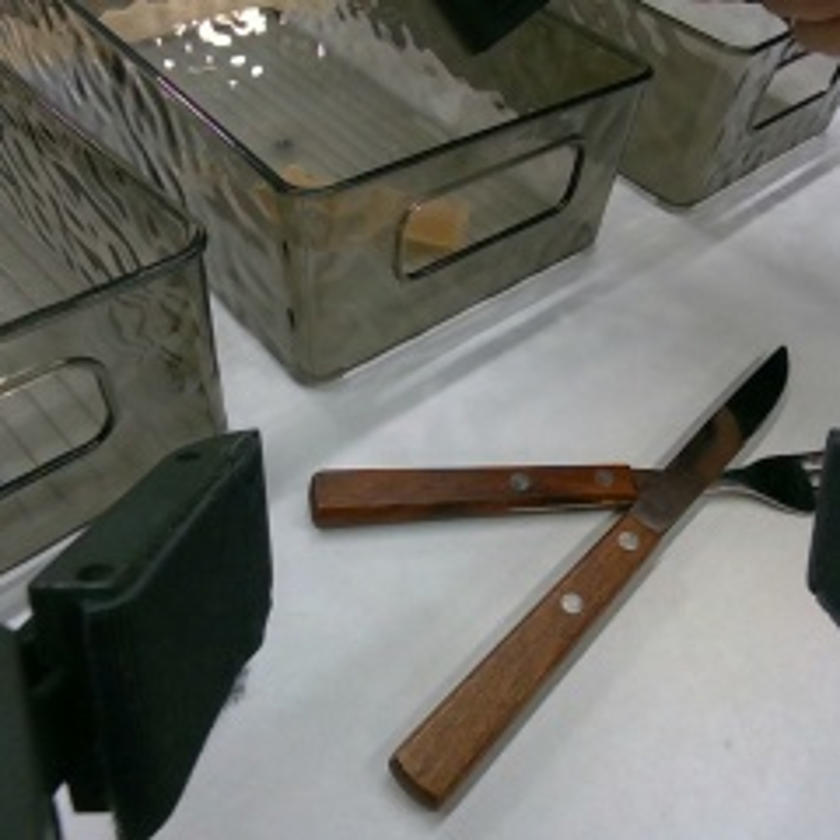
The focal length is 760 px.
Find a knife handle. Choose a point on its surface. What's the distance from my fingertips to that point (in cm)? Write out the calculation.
Where the fingertips would meet: pixel (547, 471), depth ≈ 11.4 cm
Knife handle: pixel (435, 761), depth ≈ 17.6 cm
Forward = object depth - fingertip depth = 17.6 - 11.4 = 6.2 cm
Right of the fingertips ≈ -2.0 cm
Down from the fingertips ≈ 7.2 cm
Total distance = √(forward² + right² + down²) = √(6.2² + (-2.0)² + 7.2²) = 9.7 cm
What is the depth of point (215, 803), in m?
0.172
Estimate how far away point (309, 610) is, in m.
0.205
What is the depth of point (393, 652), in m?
0.200
